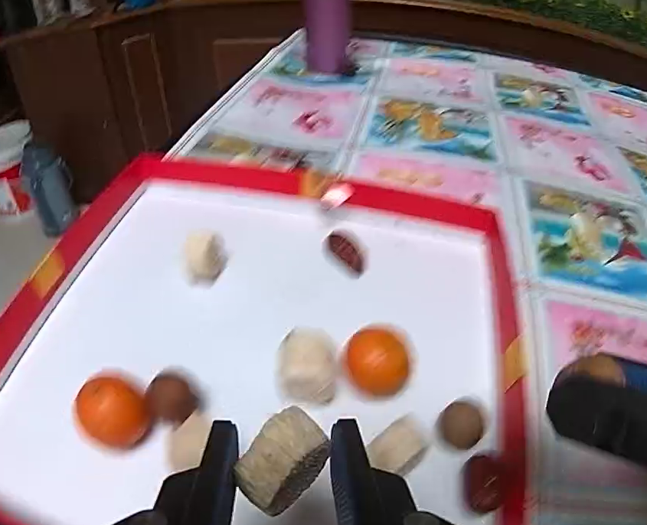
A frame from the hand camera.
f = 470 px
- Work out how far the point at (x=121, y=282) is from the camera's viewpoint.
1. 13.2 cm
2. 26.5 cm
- 2
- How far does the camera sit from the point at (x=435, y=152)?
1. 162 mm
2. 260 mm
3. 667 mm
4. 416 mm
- 4
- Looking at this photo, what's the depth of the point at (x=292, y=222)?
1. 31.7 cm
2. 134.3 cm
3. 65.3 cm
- 1
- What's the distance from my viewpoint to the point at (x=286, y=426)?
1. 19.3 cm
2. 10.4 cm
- 2
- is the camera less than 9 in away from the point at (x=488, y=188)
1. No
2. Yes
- 1
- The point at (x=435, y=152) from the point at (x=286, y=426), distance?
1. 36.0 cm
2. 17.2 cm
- 1
